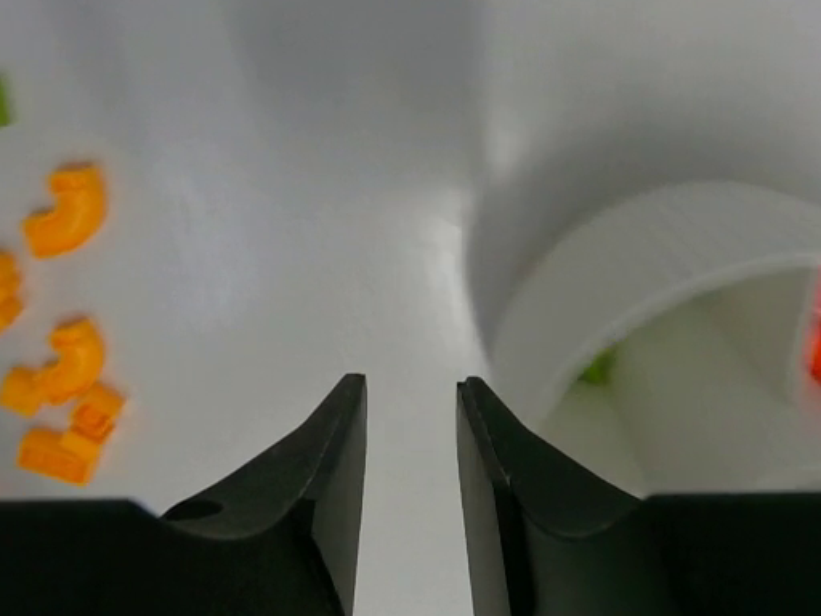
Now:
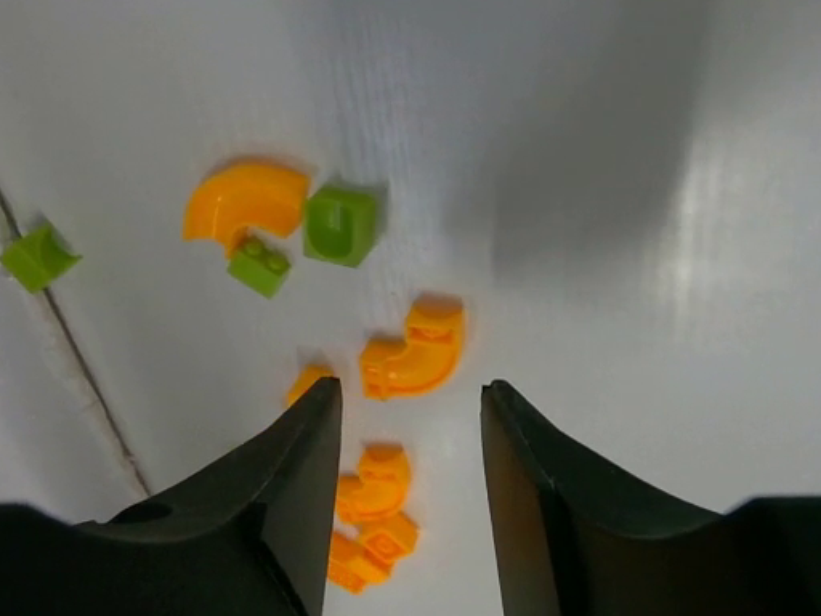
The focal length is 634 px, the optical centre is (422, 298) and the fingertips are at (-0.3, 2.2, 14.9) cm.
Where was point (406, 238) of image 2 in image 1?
[37, 112]
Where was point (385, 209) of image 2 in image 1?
[9, 92]
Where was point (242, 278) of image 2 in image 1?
out of view
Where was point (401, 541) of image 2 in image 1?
[105, 408]
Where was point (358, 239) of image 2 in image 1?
out of view
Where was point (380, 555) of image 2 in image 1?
[89, 427]
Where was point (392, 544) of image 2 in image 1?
[97, 413]
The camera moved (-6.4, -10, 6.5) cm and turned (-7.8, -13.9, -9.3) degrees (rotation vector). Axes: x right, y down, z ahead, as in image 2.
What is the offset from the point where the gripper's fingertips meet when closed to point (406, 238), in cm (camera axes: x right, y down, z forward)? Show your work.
Same point in image 1: (37, 112)
Lens distortion: small
Corrected for the turn = (37, 112) rotated by (7.8, 13.9, 9.3) degrees = (248, -7)
Disparity in y = -7 - 238 = -245 px
Pixels from centre = -7 - 298 = -305 px
Depth = (focal length * move down - pixels from centre * move ahead) / disparity = (634 * (-10) - (-305) * 6.5) / (-245) = (-6340 - (-1982.5)) / (-245) = -4357.5 / (-245) = 17.8 cm
Right of the camera = (x - centre x) * depth / focal length = (406 - 422) * 17.8 / 634 = -0.4 cm
Down from the camera = (y - centre y) * depth / focal length = (238 - 298) * 17.8 / 634 = -1.7 cm
From the fingertips = (right, down, depth) - fingertips = (-0.4, -1.7, 17.8) - (-0.3, 2.2, 14.9) = (-0.1, -3.9, 2.9) cm
Between the fingers? no
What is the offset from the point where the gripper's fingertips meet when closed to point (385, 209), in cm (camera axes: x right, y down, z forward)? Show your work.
Same point in image 1: (9, 92)
Lens distortion: small
Corrected for the turn = (9, 92) rotated by (7.8, 13.9, 9.3) degrees = (226, -29)
Disparity in y = -29 - 209 = -238 px
Pixels from centre = -29 - 298 = -327 px
Depth = (focal length * move down - pixels from centre * move ahead) / disparity = (634 * (-10) - (-327) * 6.5) / (-238) = (-6340 - (-2125.5)) / (-238) = -4214.5 / (-238) = 17.7 cm
Right of the camera = (x - centre x) * depth / focal length = (385 - 422) * 17.7 / 634 = -1.0 cm
Down from the camera = (y - centre y) * depth / focal length = (209 - 298) * 17.7 / 634 = -2.5 cm
From the fingertips = (right, down, depth) - fingertips = (-1.0, -2.5, 17.7) - (-0.3, 2.2, 14.9) = (-0.7, -4.7, 2.8) cm
Between the fingers? no
